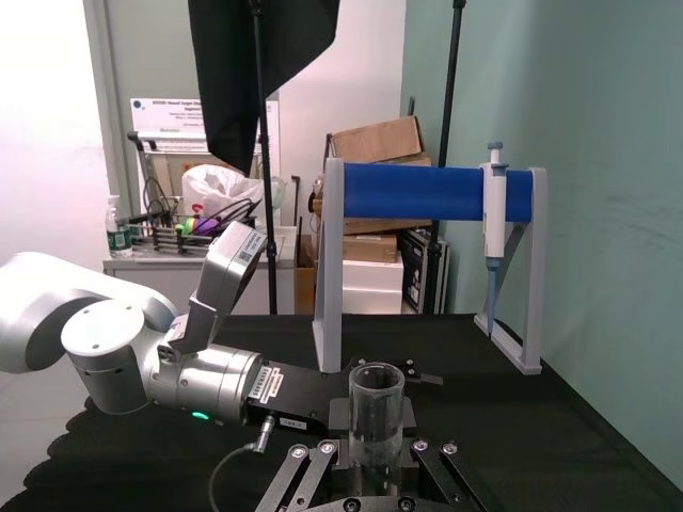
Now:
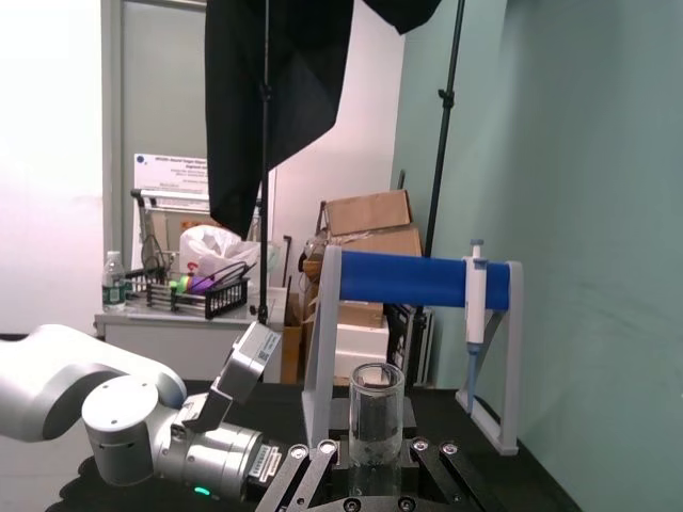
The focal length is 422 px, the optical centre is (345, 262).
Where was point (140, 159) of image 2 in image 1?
[137, 104]
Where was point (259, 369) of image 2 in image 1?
[239, 272]
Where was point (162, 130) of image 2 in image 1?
[156, 71]
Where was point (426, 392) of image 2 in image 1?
[443, 317]
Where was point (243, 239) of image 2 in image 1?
[247, 176]
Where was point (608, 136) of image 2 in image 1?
[648, 21]
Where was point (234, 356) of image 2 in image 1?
[209, 257]
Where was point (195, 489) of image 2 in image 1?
[193, 413]
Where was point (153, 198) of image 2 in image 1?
[152, 141]
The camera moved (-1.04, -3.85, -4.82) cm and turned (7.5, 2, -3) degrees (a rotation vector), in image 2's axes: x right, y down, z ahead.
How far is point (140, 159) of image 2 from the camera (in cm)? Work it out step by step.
In image 1: (137, 104)
Lens distortion: small
Without the rotation = (137, 104) rotated by (-7.5, -2, 3) degrees = (134, 152)
Shift in y = 152 - 159 = -7 px, too small to triangulate
Estimated depth ≈ 267.3 cm
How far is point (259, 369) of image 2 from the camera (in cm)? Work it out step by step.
In image 1: (239, 272)
Lens distortion: small
Without the rotation = (239, 272) rotated by (-7.5, -2, 3) degrees = (220, 322)
Shift in y = 322 - 369 = -47 px
Pixels from centre = 322 - 262 = 60 px
Depth = (focal length × move down - pixels from centre × move ahead) / shift = (422 × (-3.85) - 60 × (-4.82)) / (-47) = (-1624.7 - (-289.2)) / (-47) = -1335.5 / (-47) = 28.4 cm
